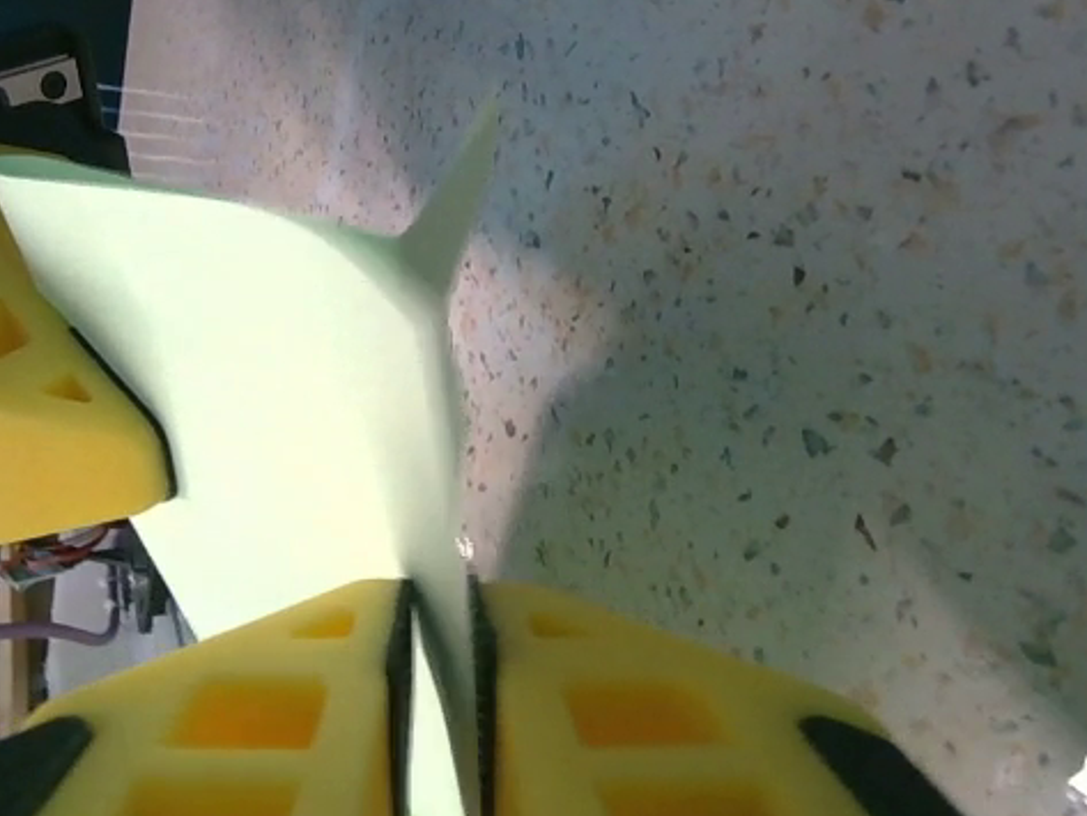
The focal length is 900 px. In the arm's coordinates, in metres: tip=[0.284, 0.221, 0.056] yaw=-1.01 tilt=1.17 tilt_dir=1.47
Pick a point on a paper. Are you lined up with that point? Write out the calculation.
Paper: at (281, 339)
Where the gripper would land if lowered straight down: (779, 578)
Gap right in the image ≈ -0.002 m
Gap up in the image ≈ 0.029 m
Image right, in the arm's axes = (cos(yaw), sin(yaw)) = (cos(-1.01), sin(-1.01)) = (0.532, -0.847)
Image up, in the arm's axes = (-sin(yaw), cos(yaw)) = (0.847, 0.532)
Move = gap right × image right + gap up × image up = -0.002 × (0.532, -0.847) + 0.029 × (0.847, 0.532) = (0.023, 0.017) m
Target = tip + move = (0.284, 0.221) + (0.023, 0.017) = (0.307, 0.238) m
Distance to move = √(0.023² + 0.017²) = 0.029 m
Lined up (within 0.02 m)? 0.029 ≥ 0.02, so no
